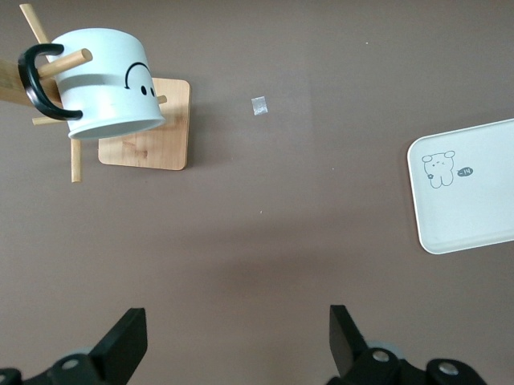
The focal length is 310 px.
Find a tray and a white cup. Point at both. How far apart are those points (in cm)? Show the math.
Tray: pixel (461, 168), depth ≈ 55.9 cm
White cup: pixel (108, 92), depth ≈ 28.0 cm
Gap in the image plane ≈ 50.5 cm
Depth gap = 55.9 - 28.0 = 27.9 cm
Distance = √(gap in the image plane² + depth gap²) = √(50.5² + 27.9²) = 57.7 cm
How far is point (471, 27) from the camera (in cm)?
53.1
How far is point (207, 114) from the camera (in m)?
0.560
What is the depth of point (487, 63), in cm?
53.8
